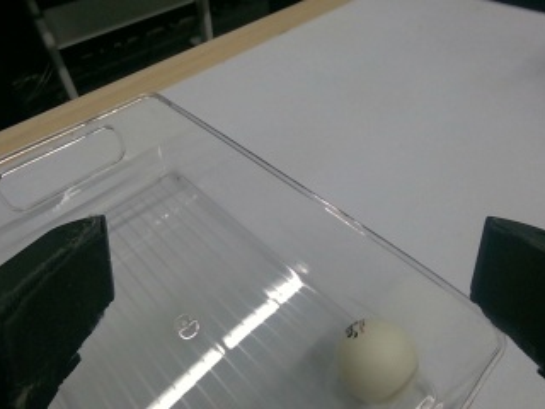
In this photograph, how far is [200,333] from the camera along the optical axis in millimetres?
225

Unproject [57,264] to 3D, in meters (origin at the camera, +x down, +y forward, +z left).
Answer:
(0.011, 0.067, 0.040)

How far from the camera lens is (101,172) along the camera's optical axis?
32.5cm

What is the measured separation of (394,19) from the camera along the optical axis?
0.53 metres

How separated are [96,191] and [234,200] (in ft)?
0.39

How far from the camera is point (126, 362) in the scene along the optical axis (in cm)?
21.4

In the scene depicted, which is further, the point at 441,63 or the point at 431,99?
the point at 441,63

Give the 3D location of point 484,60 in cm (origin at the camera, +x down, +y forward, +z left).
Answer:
(-17.3, 45.1, -25.4)

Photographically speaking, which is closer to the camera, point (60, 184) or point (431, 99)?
point (60, 184)

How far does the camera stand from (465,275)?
254 mm

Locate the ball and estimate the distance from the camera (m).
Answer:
[377,358], 0.175 m

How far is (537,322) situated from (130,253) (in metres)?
0.25

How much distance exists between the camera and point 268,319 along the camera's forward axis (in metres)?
0.23

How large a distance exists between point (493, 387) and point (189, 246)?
205 millimetres

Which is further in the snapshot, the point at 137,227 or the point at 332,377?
the point at 137,227

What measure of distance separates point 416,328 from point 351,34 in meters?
0.41

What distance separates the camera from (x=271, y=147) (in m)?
0.35

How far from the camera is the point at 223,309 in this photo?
23.6cm
